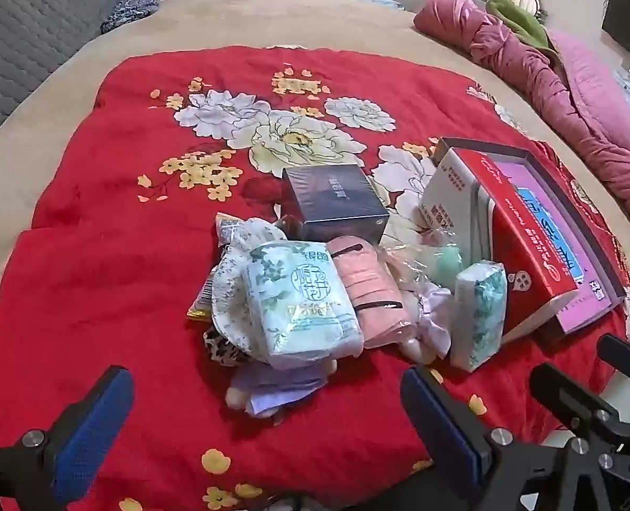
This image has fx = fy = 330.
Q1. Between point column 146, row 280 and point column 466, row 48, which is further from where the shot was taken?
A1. Point column 466, row 48

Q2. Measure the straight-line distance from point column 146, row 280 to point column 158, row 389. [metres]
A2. 0.083 meters

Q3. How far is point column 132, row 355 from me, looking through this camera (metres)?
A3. 0.185 meters

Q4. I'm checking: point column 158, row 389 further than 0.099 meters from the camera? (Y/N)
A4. Y

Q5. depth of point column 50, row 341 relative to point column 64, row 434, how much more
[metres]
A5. 0.109 meters

